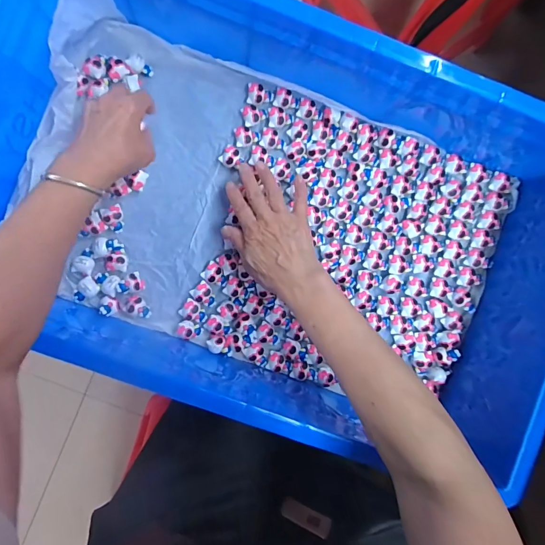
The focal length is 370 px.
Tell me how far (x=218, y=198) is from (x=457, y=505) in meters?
0.390

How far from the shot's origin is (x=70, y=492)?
953 millimetres

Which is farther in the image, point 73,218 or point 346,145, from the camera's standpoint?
point 346,145

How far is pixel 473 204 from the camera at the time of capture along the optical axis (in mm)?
517

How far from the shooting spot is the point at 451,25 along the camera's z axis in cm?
70.5

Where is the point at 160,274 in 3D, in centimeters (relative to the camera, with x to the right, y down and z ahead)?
(-14.9, 0.1, 48.1)

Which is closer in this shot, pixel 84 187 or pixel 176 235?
pixel 84 187

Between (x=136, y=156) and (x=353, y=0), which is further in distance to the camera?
(x=353, y=0)

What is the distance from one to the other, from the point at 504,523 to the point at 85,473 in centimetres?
101.8

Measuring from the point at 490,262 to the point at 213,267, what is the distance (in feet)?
1.214

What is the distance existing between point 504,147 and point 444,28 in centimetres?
35.5

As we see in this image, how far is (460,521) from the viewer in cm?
27.9

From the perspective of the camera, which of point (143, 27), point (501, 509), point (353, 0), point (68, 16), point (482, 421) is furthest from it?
point (353, 0)

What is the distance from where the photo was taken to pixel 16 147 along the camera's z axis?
40.8cm

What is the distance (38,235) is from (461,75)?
1.418ft

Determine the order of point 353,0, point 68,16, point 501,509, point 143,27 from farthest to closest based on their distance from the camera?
point 353,0 > point 143,27 > point 68,16 > point 501,509

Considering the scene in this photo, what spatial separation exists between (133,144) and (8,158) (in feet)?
0.536

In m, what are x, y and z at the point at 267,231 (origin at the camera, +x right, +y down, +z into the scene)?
(-0.007, -0.047, 0.413)

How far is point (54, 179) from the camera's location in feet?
1.029

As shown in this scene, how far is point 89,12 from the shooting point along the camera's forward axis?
0.390 metres

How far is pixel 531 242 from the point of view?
507 millimetres

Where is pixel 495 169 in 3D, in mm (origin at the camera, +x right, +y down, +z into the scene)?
(296, -140, 511)

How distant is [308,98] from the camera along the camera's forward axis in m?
0.467
